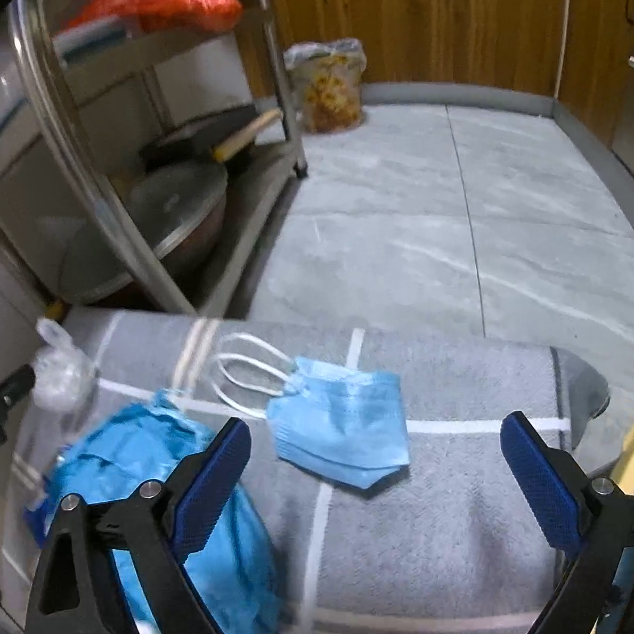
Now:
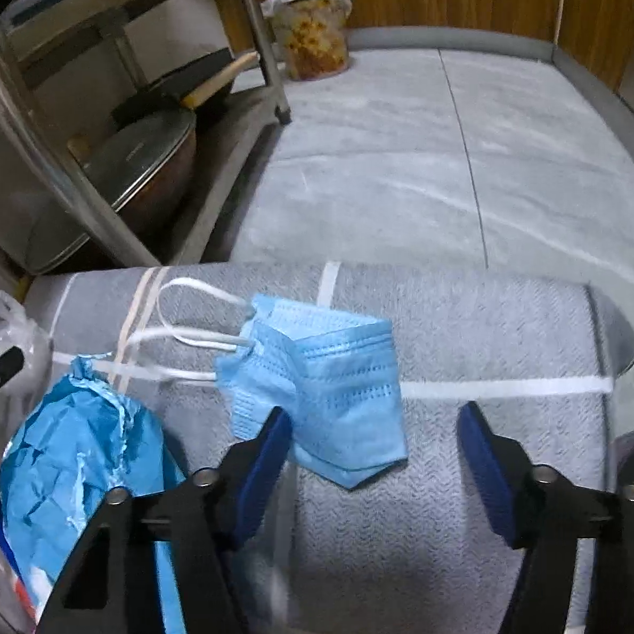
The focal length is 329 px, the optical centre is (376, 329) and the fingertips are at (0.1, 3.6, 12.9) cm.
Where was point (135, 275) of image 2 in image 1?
[185, 323]
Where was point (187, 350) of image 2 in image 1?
[240, 390]
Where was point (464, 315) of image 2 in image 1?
[457, 373]
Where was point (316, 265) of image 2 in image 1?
[345, 330]
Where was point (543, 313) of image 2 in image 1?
[516, 371]
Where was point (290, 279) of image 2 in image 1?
[325, 341]
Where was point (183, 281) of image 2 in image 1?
[236, 336]
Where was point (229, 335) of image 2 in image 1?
[276, 383]
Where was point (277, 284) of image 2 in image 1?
[315, 344]
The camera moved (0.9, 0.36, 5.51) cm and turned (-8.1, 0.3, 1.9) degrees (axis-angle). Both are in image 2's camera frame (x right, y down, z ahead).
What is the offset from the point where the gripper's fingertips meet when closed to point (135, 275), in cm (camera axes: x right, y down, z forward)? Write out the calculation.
In image 1: (185, 323)
Lens distortion: too large to triangulate
Depth ~ 18.1 cm
Right of the camera ~ -16.8 cm
Down from the camera ~ -3.7 cm
Offset = (right, down, depth) - fingertips = (-16.8, -3.7, 18.1) - (0.1, 3.6, 12.9) = (-16.9, -7.3, 5.2) cm
Between the fingers? no
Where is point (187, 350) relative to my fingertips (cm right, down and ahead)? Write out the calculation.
In image 1: (240, 390)
Lens distortion: too large to triangulate
Depth ~ 15.4 cm
Right of the camera ~ -10.1 cm
Down from the camera ~ 1.1 cm
Offset = (right, down, depth) - fingertips = (-10.1, 1.1, 15.4) - (0.1, 3.6, 12.9) = (-10.2, -2.5, 2.5) cm
Between the fingers? no
